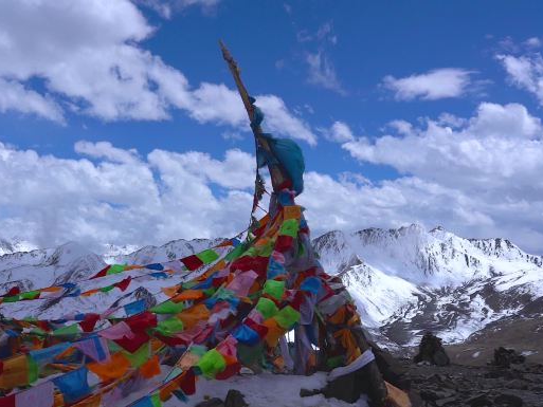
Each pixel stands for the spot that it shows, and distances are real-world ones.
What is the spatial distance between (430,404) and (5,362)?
8.04 metres

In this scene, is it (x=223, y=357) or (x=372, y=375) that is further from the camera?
(x=372, y=375)

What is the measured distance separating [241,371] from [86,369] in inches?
202

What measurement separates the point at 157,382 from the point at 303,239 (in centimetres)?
435

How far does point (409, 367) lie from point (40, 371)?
15.9 metres

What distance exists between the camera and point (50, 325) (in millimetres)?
14093

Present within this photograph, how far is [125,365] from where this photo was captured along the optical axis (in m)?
8.91

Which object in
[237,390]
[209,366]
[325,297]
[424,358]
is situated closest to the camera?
[209,366]

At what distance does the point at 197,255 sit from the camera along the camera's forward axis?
14725 millimetres

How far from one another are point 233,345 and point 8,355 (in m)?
5.85

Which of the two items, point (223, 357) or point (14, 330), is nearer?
point (223, 357)

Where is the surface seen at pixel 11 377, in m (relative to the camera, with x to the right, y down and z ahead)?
(-3.44, 2.31, 7.63)

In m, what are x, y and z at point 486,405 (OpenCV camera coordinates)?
(4.15, 3.92, 11.68)

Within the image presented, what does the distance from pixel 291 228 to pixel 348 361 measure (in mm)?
2789

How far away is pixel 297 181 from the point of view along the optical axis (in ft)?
43.2

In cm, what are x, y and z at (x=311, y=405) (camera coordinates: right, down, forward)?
(66, 334, 980)

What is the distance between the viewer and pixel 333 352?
37.9 feet

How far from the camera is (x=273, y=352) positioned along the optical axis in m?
13.2

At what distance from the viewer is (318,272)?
39.8ft

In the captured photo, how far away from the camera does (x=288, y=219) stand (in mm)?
12303

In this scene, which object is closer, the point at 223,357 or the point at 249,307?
the point at 223,357

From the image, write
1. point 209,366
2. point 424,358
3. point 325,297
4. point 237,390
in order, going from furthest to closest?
point 424,358, point 325,297, point 237,390, point 209,366

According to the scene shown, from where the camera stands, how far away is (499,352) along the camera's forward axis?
2553 cm
